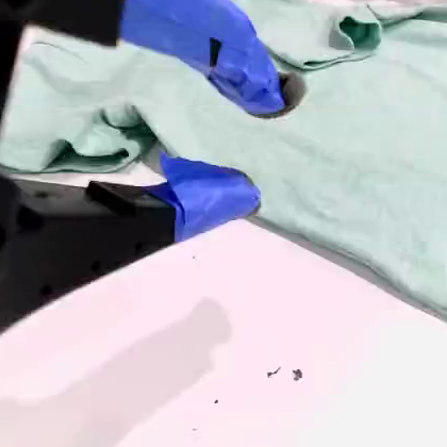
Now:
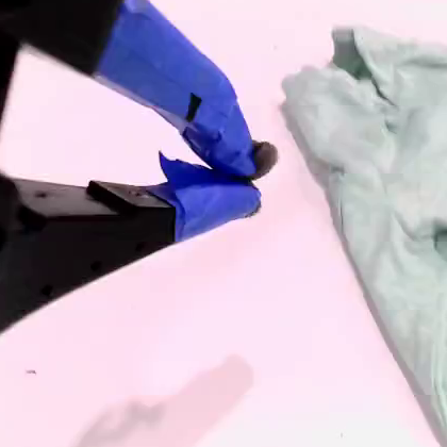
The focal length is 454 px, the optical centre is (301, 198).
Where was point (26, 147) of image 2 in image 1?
out of view
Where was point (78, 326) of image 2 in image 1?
out of view
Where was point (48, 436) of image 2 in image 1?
out of view
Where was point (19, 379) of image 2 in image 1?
out of view
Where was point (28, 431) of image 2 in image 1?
out of view
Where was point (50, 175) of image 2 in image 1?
out of view
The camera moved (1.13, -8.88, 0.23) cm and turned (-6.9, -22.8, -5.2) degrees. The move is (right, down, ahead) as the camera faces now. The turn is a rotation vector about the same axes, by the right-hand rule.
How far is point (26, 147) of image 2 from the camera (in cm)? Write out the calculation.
Same point in image 1: out of view, so can't triangulate
Depth by eye ≈ 30.2 cm
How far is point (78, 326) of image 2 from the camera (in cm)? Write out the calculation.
Same point in image 1: out of view, so can't triangulate
Depth by eye ≈ 20.6 cm
